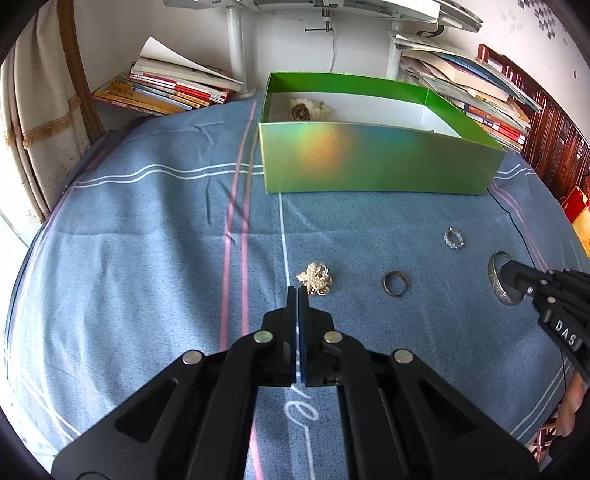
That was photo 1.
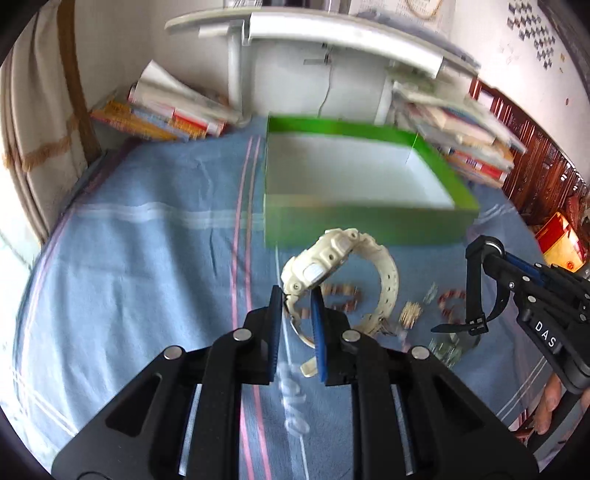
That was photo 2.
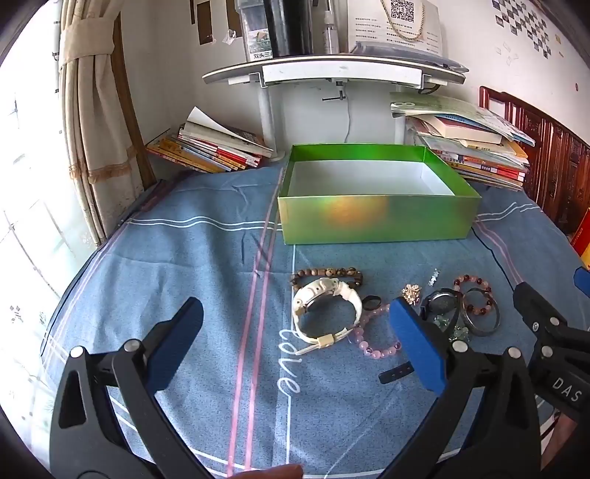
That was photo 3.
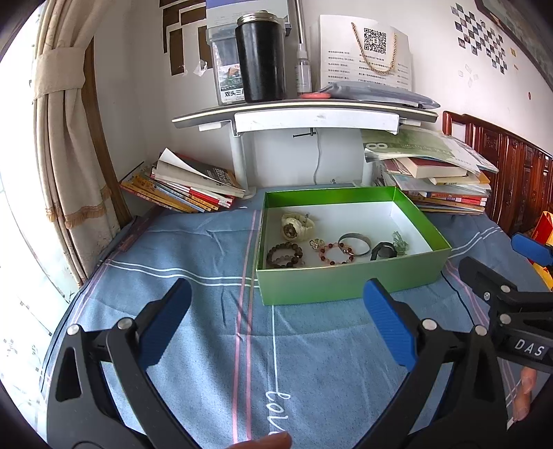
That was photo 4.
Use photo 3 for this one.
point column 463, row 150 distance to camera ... 34.3 cm.
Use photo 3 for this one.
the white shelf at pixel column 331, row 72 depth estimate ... 26.2 cm.
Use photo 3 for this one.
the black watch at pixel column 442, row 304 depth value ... 18.0 cm.
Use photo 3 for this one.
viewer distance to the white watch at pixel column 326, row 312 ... 21.6 cm.
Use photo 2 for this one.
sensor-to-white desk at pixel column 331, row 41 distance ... 18.1 cm.
